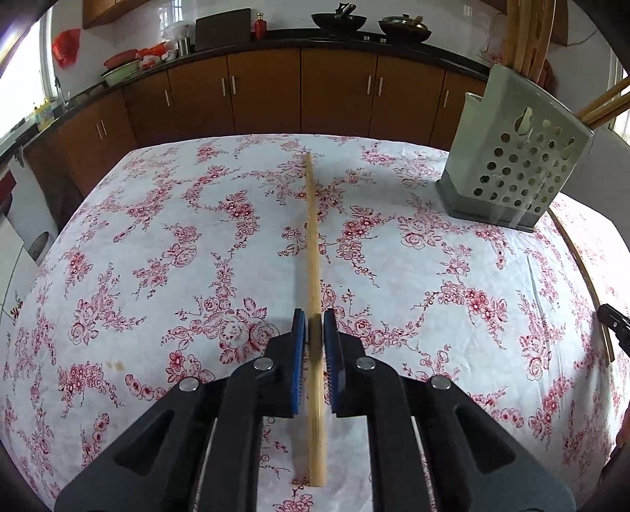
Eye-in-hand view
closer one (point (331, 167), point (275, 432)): Point (275, 432).
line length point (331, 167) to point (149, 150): 28.1 centimeters.
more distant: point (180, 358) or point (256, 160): Point (256, 160).
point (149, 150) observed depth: 28.0 centimeters.
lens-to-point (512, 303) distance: 13.7 centimeters.
